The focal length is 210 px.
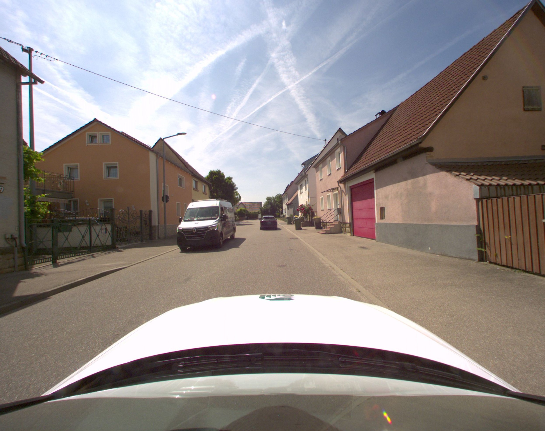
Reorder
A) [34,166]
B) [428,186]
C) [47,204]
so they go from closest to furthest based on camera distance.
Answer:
[428,186] → [34,166] → [47,204]

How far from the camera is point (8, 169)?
667 centimetres

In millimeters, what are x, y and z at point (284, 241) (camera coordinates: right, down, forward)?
(669, 1463, 12330)

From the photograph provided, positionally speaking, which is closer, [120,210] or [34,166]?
[34,166]

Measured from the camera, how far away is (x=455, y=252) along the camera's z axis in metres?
5.95

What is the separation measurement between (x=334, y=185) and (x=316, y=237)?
4.57 m

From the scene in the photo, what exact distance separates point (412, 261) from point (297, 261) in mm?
3275

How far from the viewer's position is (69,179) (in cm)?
1529

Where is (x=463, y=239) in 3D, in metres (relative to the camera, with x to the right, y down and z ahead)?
(5.14, 0.64, 5.71)

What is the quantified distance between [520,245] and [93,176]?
2092cm

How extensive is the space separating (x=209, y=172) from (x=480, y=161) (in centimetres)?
3698

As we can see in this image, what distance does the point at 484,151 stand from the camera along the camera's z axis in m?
7.03

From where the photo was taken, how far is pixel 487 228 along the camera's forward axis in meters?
5.12

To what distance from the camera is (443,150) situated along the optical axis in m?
6.99

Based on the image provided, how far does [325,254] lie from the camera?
7.92m

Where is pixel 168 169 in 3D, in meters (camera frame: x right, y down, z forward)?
(-8.60, -3.72, 17.55)

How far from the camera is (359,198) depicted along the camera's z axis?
12.0 m

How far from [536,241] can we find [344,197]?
9.77m

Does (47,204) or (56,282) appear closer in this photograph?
(56,282)

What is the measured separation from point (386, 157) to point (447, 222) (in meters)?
3.34

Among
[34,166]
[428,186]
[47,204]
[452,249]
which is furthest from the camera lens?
[47,204]

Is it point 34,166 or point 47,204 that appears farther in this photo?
point 47,204

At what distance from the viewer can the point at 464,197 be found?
5699 millimetres
